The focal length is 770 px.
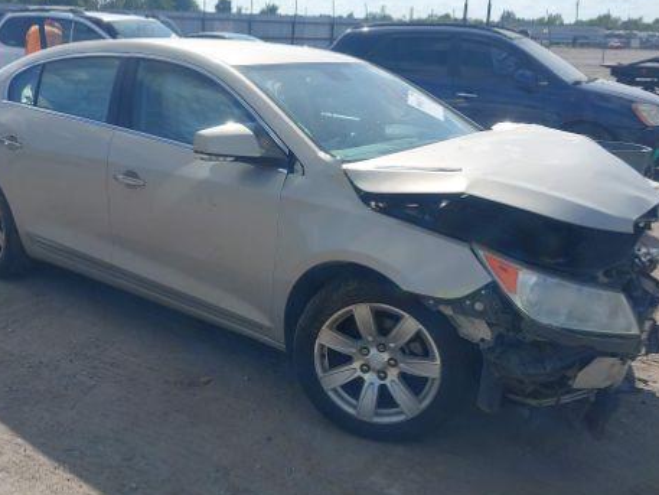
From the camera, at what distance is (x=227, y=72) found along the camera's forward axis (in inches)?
161

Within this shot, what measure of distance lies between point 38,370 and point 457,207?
247cm

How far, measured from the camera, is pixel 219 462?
344 cm

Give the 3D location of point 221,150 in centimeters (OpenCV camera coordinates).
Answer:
(-51, -46, 364)

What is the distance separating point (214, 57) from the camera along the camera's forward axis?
423cm

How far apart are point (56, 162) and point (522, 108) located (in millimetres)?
5998

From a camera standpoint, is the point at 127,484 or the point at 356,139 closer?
the point at 127,484

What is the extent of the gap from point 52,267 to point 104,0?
63940mm

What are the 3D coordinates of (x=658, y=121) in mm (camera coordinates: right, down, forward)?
(3876, -1484, 9372)

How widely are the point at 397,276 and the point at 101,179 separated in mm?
2051

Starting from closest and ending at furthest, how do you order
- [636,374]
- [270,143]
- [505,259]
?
[505,259] → [270,143] → [636,374]

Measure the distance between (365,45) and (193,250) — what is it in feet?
22.6

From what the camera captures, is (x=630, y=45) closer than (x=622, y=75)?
No

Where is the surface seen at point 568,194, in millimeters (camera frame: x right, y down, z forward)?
(997, -223, 3294)

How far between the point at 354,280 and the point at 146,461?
1229 millimetres

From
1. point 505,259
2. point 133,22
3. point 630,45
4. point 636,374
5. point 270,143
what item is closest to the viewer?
point 505,259

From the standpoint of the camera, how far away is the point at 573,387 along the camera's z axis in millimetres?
3272

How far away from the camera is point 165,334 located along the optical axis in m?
4.71

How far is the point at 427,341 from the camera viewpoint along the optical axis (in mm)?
3405

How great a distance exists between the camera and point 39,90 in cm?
506

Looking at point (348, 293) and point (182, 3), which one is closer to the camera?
point (348, 293)

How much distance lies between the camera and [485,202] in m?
3.26

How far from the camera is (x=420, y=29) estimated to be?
32.4 ft
